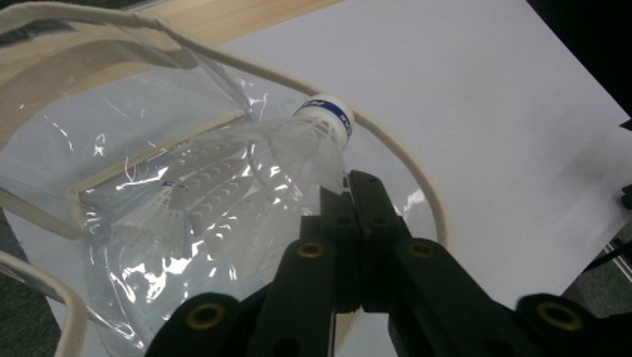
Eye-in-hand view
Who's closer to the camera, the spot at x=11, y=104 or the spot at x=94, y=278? spot at x=11, y=104
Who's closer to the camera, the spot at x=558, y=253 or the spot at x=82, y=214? spot at x=82, y=214
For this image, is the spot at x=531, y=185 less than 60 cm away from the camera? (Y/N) Y
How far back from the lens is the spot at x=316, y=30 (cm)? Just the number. 44.3
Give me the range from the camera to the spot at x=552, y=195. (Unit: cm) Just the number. 45.3
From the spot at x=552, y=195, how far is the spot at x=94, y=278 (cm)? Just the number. 56.6
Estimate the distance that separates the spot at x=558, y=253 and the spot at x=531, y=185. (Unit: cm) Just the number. 9.6
